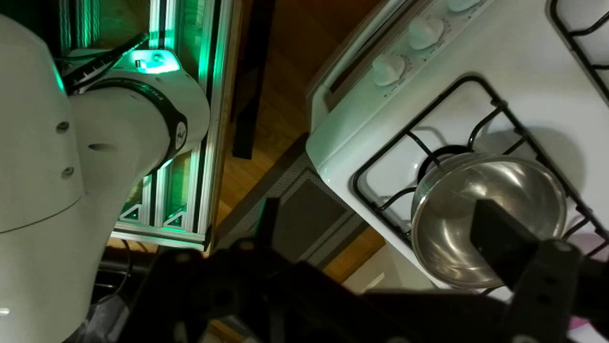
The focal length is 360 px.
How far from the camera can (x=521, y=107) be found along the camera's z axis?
487 mm

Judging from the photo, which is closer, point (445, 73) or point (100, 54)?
point (445, 73)

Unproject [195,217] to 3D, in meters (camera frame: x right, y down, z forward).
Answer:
(-0.195, 0.082, 0.636)

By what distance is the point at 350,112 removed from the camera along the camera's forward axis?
538 millimetres

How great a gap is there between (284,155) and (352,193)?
0.944 metres

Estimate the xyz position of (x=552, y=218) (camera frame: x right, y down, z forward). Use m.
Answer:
(0.310, 0.059, 0.442)

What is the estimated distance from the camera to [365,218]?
0.532 metres

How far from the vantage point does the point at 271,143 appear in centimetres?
142.9

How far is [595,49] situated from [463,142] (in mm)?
193

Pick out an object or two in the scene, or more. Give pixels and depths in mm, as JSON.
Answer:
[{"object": "bowl", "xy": [447, 239], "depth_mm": 528}]

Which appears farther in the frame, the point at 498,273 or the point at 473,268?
the point at 473,268

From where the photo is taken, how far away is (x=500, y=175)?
476 millimetres

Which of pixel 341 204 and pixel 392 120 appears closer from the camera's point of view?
pixel 392 120

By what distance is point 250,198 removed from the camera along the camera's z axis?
1.520 m

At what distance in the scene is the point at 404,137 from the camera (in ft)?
1.675

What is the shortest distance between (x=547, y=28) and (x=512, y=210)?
0.781 ft

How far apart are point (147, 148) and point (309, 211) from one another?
117.3cm

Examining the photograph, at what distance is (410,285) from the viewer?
1094mm
